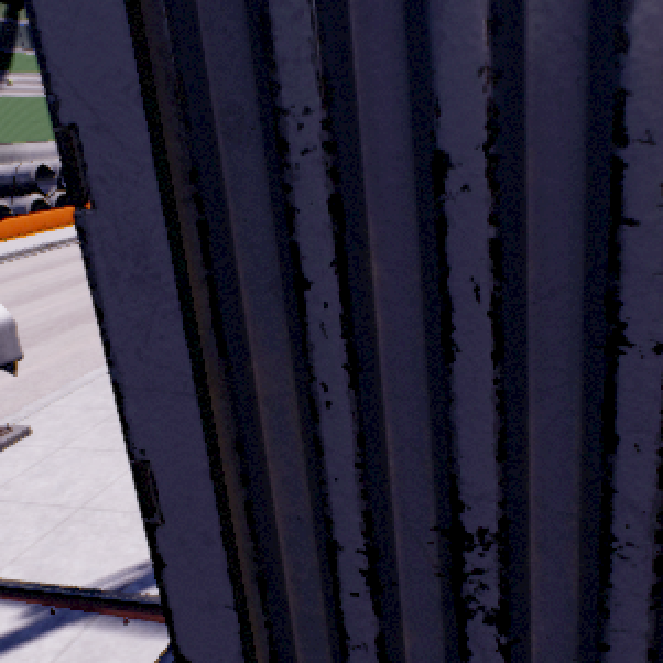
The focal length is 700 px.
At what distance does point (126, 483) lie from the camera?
713 cm

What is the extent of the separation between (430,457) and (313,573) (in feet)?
1.41

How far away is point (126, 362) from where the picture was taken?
1490mm

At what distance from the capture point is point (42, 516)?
6.61m

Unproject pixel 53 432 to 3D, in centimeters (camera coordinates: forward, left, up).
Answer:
(878, 349, -131)

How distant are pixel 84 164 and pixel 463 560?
1.08 m

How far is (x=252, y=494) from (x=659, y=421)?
85 cm

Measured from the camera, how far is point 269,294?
142cm

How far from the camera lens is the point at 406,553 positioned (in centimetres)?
148

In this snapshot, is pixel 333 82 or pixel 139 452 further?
pixel 139 452

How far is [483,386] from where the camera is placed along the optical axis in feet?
4.24

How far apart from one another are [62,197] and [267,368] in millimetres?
46566

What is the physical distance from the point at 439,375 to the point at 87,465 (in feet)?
23.4

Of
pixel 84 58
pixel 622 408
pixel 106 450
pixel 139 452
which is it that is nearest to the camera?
pixel 622 408

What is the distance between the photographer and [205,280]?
1.43 meters

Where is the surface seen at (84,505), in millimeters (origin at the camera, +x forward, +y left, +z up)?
(6748, 2411, -1726)

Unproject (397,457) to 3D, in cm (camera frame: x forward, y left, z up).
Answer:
(143, -14, -26)

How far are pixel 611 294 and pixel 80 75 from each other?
3.34ft

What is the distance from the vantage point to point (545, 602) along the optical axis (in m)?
1.40

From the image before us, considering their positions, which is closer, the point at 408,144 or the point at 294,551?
the point at 408,144

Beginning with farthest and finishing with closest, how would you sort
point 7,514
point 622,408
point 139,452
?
point 7,514, point 139,452, point 622,408

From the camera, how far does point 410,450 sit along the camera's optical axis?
1413 millimetres

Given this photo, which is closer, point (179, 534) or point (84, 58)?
point (84, 58)
